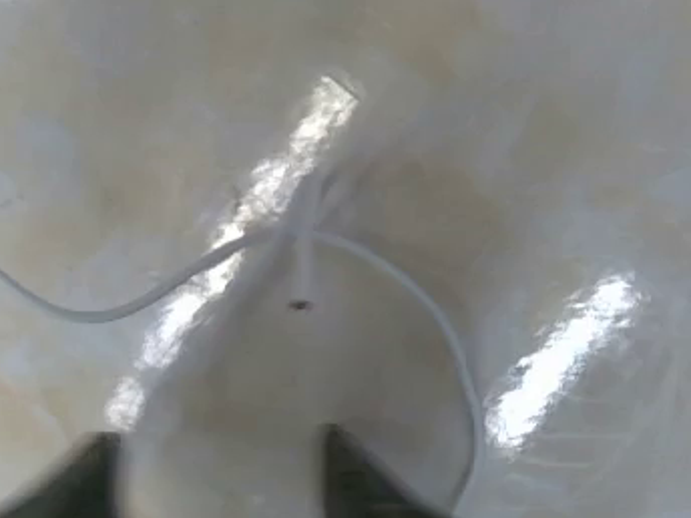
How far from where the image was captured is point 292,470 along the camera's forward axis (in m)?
0.154

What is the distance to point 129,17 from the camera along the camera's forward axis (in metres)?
0.147

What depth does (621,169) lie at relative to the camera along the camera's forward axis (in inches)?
5.67

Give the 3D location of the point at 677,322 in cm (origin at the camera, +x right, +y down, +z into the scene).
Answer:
(5.8, 1.2, 14.6)

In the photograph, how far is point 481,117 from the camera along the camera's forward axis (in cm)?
14.5

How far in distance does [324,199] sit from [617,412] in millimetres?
66

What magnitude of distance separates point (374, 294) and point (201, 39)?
0.057 meters

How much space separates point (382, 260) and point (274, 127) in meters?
0.031

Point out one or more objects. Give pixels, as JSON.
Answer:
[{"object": "white cable", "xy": [201, 266]}]

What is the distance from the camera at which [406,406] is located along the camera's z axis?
151mm

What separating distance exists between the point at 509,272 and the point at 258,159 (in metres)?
0.050

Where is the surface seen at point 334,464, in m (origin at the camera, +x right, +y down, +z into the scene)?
(-0.002, 0.037, 0.140)

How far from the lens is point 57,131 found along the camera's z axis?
15.0cm

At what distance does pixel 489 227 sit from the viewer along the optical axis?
0.147 metres

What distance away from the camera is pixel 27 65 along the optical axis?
14.9cm
